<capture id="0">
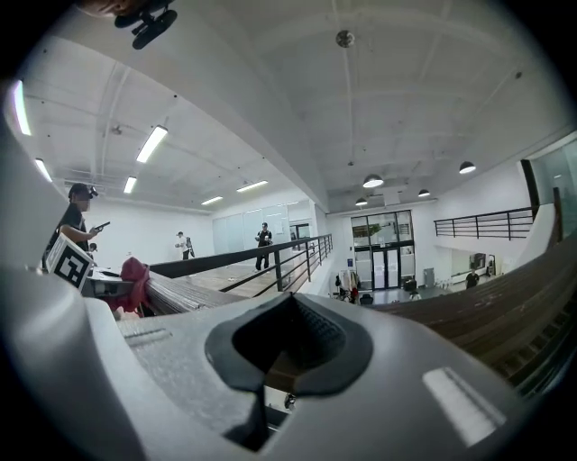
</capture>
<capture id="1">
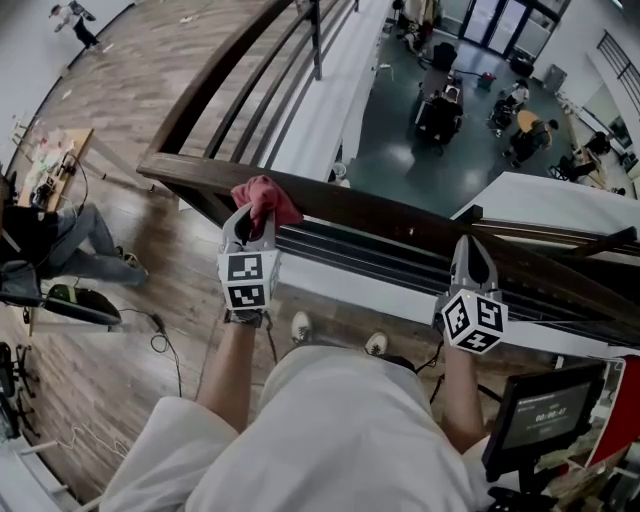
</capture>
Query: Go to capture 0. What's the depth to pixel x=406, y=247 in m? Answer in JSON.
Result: {"answer_m": 6.14}
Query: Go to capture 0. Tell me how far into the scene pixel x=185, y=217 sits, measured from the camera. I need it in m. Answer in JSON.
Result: {"answer_m": 5.15}
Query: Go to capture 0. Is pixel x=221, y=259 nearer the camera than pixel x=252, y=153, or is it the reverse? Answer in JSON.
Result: {"answer": "pixel x=221, y=259"}
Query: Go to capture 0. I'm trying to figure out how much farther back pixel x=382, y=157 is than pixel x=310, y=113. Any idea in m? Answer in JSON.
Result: {"answer_m": 1.47}
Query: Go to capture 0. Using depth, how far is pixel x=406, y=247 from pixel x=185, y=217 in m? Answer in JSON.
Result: {"answer_m": 11.14}
